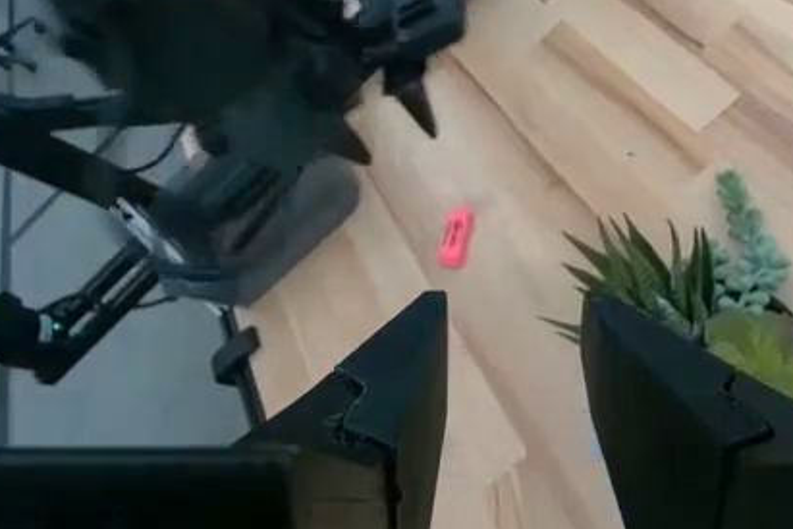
Question: Please estimate the fingertips' distance from the pink eraser at pixel (x=452, y=255). Use m.
Answer: 0.411

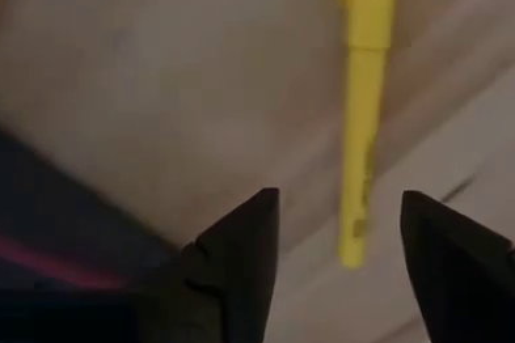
Question: Please estimate the fingertips' distance from the yellow pen-like stick at pixel (x=366, y=45). Use m.
Answer: 0.044

